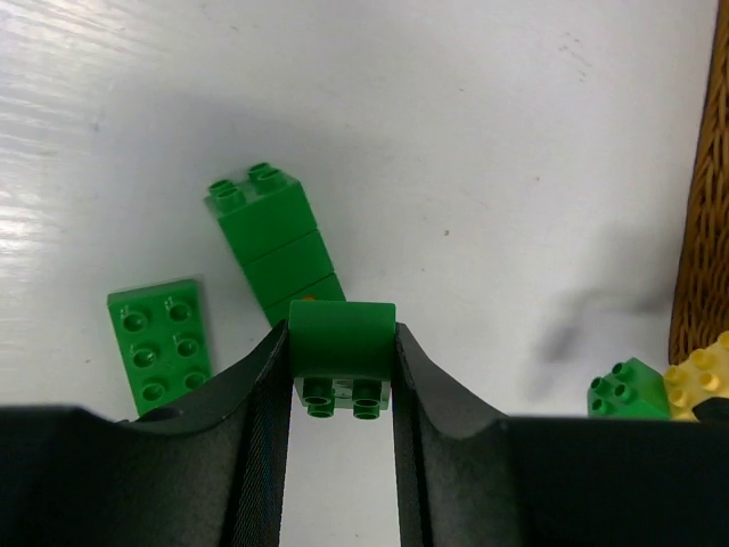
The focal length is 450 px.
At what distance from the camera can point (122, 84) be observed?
145mm

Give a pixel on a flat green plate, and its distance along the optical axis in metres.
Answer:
(160, 344), 0.171 metres

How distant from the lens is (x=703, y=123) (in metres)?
0.296

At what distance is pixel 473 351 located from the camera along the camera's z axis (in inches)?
10.64

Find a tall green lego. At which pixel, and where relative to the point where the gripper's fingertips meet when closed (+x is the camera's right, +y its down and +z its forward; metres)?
[271, 242], offset (-0.026, -0.030, 0.006)

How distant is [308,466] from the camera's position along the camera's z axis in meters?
0.243

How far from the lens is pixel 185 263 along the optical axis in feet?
0.574

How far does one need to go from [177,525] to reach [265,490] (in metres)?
0.042

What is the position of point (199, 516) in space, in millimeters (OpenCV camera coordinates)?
(-24, 36, 66)

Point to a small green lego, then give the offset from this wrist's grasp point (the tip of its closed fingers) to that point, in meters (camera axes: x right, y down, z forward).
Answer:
(342, 348), offset (0.000, 0.003, -0.021)

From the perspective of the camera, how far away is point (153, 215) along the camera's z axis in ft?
0.536

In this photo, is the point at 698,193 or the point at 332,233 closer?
the point at 332,233

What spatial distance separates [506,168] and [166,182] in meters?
0.164

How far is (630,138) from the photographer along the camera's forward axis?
0.881 feet

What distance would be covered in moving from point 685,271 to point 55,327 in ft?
1.333

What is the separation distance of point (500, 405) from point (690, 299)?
0.604ft

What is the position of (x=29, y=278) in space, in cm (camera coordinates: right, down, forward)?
(-11.6, 0.1, 15.3)

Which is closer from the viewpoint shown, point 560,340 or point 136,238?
point 136,238

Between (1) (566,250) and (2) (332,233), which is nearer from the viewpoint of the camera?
(2) (332,233)

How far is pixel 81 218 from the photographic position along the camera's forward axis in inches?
6.03
